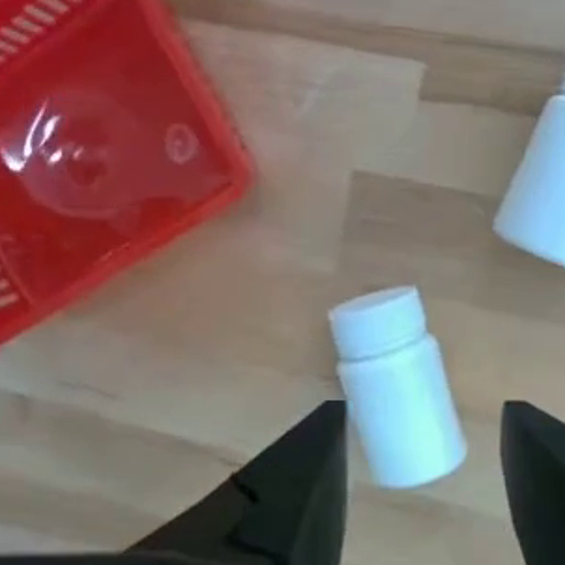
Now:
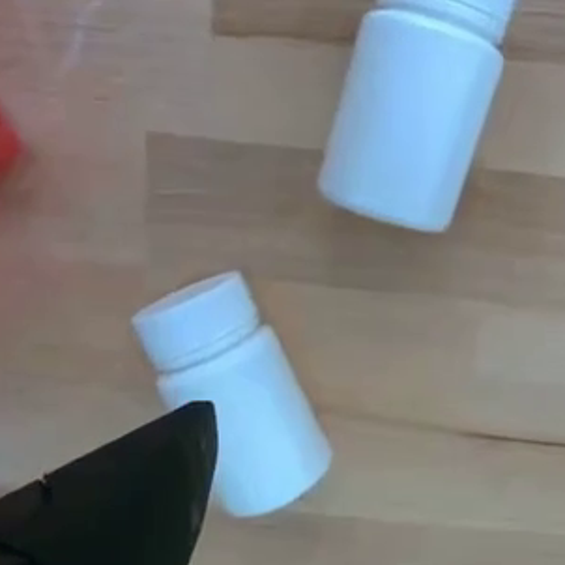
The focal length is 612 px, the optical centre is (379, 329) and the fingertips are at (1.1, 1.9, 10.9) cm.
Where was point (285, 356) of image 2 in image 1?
[441, 361]
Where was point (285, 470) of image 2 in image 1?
[432, 454]
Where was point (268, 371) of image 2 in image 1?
[427, 372]
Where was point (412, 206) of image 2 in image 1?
out of view
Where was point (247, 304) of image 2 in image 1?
[420, 314]
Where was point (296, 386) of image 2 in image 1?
[446, 387]
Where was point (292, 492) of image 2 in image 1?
[430, 476]
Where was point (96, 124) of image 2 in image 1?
[315, 159]
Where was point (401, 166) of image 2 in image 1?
out of view
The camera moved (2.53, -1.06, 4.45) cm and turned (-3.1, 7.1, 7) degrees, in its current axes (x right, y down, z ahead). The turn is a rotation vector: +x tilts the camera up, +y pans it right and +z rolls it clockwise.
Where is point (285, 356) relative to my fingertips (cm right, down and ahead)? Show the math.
Match in image 1: (441, 361)
Lens distortion: small
With the camera's turn undone = (441, 361) rotated by (3.1, -7.1, -7) degrees = (366, 325)
Disparity in x = 366 - 285 = 81 px
Pixels from centre = 366 - 379 = -13 px
Depth = (focal length * move right - pixels from centre * move ahead) / disparity = (612 * 2.53 - (-13) * 4.45) / 81 = (1548.36 - (-57.85)) / 81 = 1606.21 / 81 = 19.8 cm
Right of the camera = (x - centre x) * depth / focal length = (285 - 379) * 19.8 / 612 = -3.0 cm
Down from the camera = (y - centre y) * depth / focal length = (356 - 329) * 19.8 / 612 = 0.9 cm
From the fingertips = (right, down, depth) - fingertips = (-3.0, 0.9, 19.8) - (1.1, 1.9, 10.9) = (-4.1, -1.0, 8.9) cm
Between the fingers? no
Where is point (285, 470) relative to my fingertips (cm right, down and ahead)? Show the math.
Match in image 1: (432, 454)
Lens distortion: small
With the camera's turn undone = (432, 454) rotated by (3.1, -7.1, -7) degrees = (369, 417)
Disparity in x = 369 - 285 = 84 px
Pixels from centre = 369 - 379 = -10 px
Depth = (focal length * move right - pixels from centre * move ahead) / disparity = (612 * 2.53 - (-10) * 4.45) / 84 = (1548.36 - (-44.5)) / 84 = 1592.86 / 84 = 19.0 cm
Right of the camera = (x - centre x) * depth / focal length = (285 - 379) * 19.0 / 612 = -2.9 cm
Down from the camera = (y - centre y) * depth / focal length = (470 - 329) * 19.0 / 612 = 4.4 cm
From the fingertips = (right, down, depth) - fingertips = (-2.9, 4.4, 19.0) - (1.1, 1.9, 10.9) = (-4.0, 2.5, 8.1) cm
Between the fingers? no
